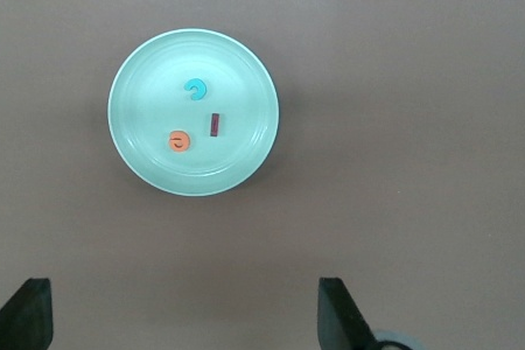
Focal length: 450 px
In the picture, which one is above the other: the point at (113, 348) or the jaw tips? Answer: the jaw tips
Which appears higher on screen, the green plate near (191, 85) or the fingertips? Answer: the green plate near (191, 85)
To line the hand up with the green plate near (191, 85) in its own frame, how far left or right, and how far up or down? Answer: 1.8 centimeters to the left; 6.6 centimeters up
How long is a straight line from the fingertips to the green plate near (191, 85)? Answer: 38.4 centimeters
